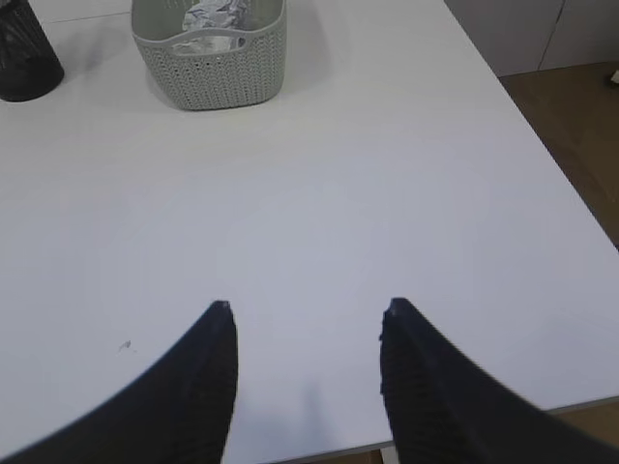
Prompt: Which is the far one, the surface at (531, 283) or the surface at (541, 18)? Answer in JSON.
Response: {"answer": "surface at (541, 18)"}

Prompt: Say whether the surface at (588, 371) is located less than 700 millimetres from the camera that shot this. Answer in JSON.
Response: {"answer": true}

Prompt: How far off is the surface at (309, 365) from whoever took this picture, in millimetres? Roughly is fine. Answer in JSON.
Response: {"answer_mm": 334}

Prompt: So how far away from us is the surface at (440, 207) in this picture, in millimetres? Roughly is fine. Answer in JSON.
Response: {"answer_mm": 416}

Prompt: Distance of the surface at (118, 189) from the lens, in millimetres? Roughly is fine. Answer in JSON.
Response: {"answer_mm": 449}

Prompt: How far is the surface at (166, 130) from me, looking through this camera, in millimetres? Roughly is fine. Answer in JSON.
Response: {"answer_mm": 498}

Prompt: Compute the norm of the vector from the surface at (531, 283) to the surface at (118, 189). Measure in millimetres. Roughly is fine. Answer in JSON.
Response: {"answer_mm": 368}

